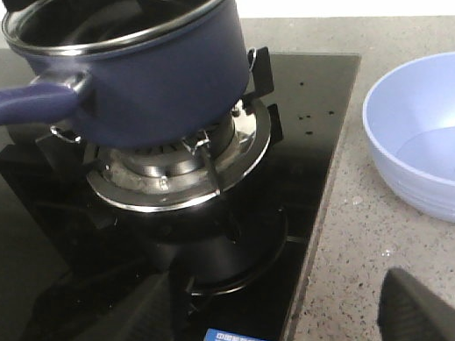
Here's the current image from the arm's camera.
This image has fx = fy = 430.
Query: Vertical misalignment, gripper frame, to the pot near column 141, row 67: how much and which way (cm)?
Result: up 4 cm
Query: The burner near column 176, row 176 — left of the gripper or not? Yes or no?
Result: yes
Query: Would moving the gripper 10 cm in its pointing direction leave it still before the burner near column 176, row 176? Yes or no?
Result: yes
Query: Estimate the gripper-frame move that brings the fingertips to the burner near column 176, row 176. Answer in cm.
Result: left 9 cm, down 5 cm, forward 25 cm
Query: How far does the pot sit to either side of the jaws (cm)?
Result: left 9 cm
